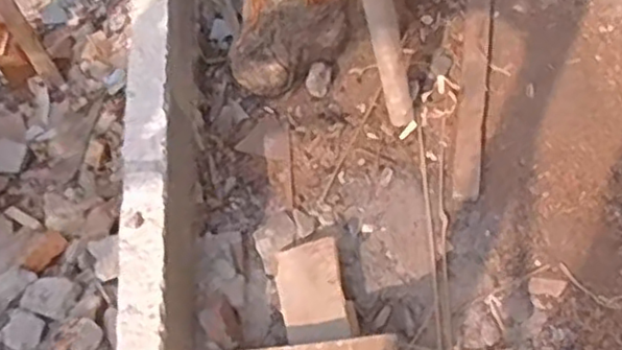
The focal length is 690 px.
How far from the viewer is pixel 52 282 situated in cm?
136.4

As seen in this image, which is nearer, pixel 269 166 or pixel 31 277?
pixel 31 277

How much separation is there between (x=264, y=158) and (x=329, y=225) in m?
0.225

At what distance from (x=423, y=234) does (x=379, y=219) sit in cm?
9.9

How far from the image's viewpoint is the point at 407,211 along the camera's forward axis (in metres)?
1.461

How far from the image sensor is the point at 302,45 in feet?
5.059

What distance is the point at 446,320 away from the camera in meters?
1.335

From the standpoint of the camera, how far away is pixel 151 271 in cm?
121.8

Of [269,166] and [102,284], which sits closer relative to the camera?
[102,284]

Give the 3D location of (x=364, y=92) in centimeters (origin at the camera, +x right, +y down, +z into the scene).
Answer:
(12.8, -19.2, 162.7)

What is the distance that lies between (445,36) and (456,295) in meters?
0.652

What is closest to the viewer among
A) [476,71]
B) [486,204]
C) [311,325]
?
[311,325]

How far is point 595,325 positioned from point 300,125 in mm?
775

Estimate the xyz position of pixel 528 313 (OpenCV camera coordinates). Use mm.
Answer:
(432, 277, 1323)

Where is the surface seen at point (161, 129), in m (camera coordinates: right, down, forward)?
(-0.268, -0.083, 1.348)

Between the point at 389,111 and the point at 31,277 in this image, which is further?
the point at 389,111

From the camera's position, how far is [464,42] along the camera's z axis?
5.375 ft

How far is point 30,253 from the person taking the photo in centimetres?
138.0

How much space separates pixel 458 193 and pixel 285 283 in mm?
410

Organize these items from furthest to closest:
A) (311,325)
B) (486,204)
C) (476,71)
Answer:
(476,71) > (486,204) > (311,325)

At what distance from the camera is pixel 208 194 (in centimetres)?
151.1

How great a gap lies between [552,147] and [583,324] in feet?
1.393

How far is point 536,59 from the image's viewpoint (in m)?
1.617
